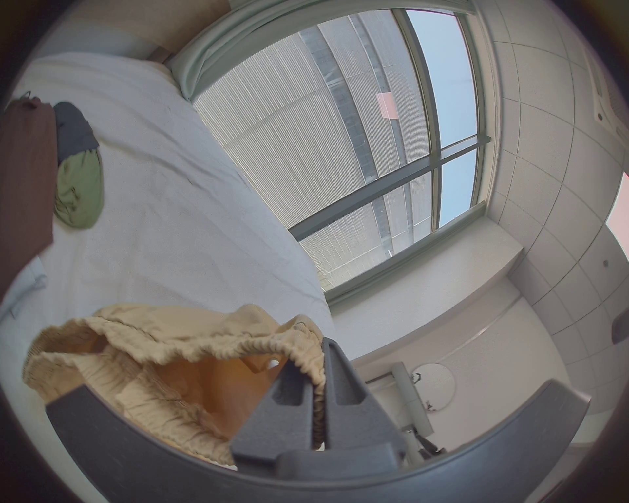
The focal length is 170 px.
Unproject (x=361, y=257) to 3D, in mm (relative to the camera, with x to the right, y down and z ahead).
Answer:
(558, 71, 1988)

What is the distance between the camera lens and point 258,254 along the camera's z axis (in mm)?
698

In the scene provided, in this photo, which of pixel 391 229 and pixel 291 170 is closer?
pixel 291 170

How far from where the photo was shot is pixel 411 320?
1.686 metres

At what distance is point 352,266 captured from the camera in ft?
6.722

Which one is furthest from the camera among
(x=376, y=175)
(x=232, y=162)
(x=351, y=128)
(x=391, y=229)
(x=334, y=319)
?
(x=334, y=319)

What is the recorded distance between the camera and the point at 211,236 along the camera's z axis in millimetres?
459

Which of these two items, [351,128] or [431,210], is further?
[431,210]

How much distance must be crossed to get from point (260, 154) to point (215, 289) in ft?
3.480

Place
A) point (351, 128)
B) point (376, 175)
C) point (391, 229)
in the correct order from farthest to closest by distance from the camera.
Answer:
point (391, 229)
point (376, 175)
point (351, 128)

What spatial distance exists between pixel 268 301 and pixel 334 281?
1.613 meters

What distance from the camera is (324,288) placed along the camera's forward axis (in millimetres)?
2161

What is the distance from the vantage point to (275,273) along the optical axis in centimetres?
76.3

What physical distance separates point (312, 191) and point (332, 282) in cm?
119.4

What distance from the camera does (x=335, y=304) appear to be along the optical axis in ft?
7.032

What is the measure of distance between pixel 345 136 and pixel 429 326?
7.237 feet

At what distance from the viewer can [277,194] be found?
133.1 cm

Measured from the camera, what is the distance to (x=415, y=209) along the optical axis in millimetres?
1752

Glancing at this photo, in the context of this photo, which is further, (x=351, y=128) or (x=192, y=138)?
(x=351, y=128)

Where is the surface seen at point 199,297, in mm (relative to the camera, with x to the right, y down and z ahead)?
(-251, 99, 323)

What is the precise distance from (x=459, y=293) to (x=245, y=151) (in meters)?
2.534

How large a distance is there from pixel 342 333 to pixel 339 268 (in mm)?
788

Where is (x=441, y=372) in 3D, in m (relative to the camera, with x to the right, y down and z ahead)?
(1.689, 1.607, 1.627)
